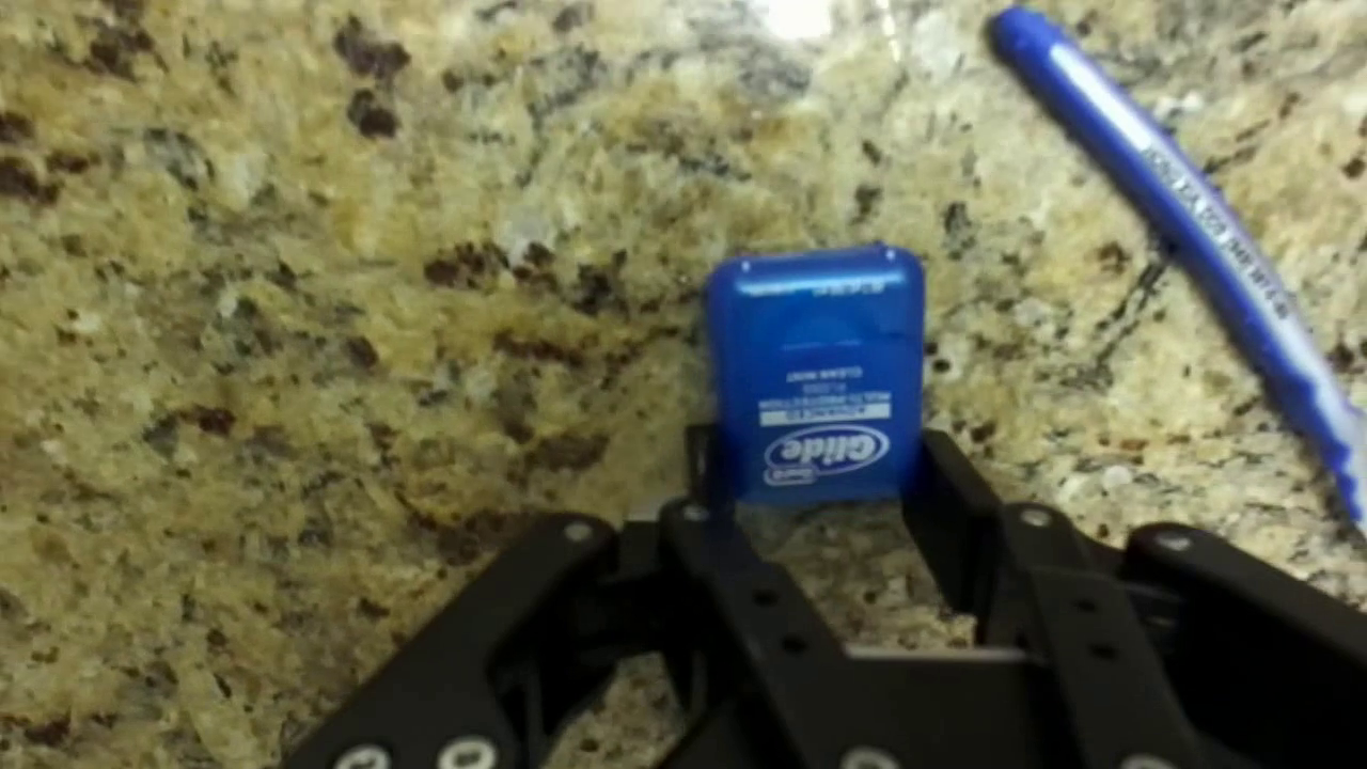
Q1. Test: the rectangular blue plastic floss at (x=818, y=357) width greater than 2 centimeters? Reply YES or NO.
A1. YES.

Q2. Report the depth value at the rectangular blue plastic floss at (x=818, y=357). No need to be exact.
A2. It's 15 centimeters away.

